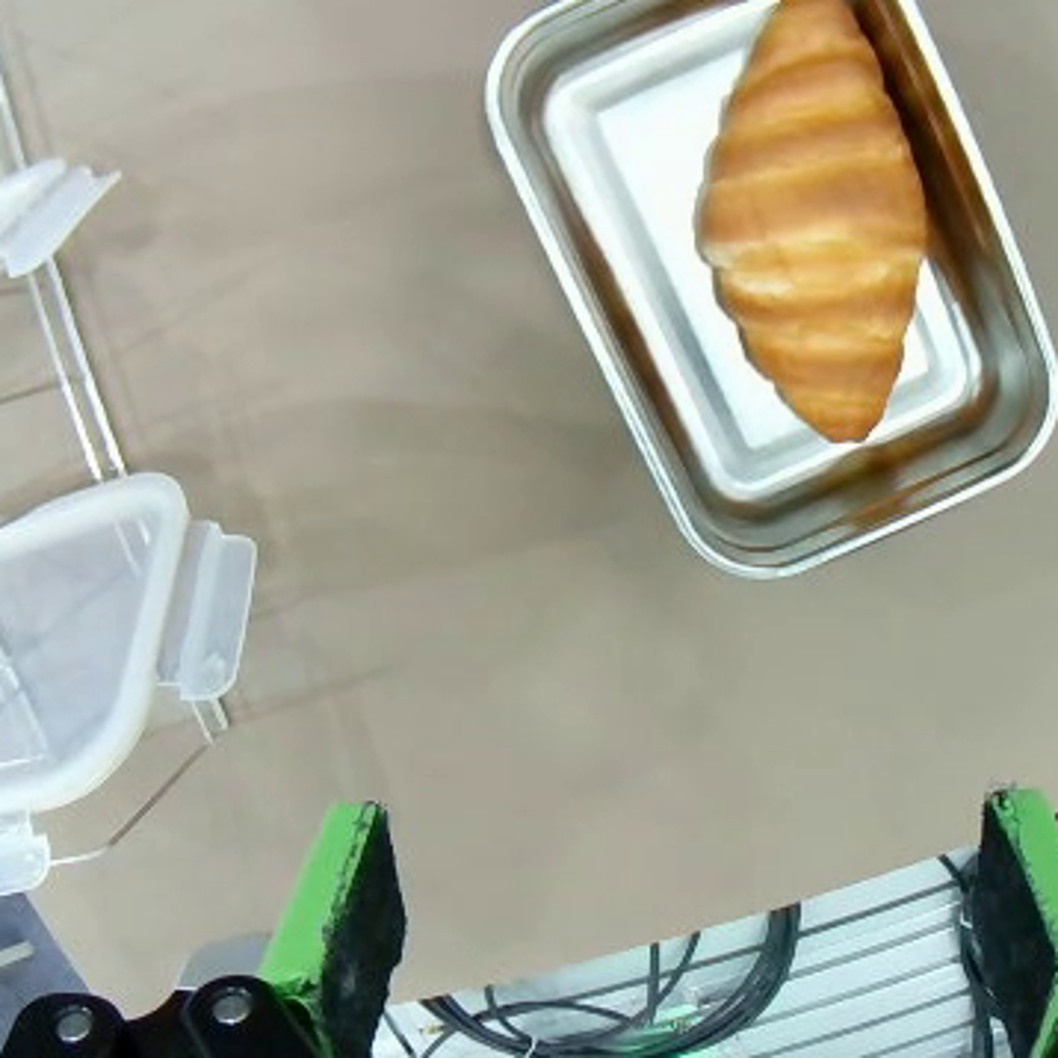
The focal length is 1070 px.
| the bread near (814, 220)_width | 6.9 centimeters. |
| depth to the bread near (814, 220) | 31.2 centimeters. |
